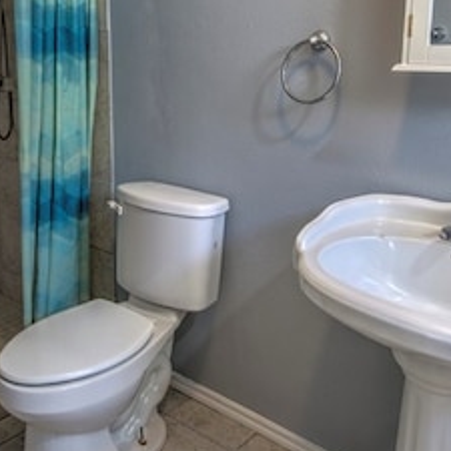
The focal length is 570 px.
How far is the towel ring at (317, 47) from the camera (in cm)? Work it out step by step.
Edge pixels: (312, 33), (312, 105)
Physical size ≈ 19.8 cm
Size in the image = 105 − 33 = 72 px
Depth = focal length × physical size ÷ size in the image = 570 × 19.8 ÷ 72 = 156.8 cm
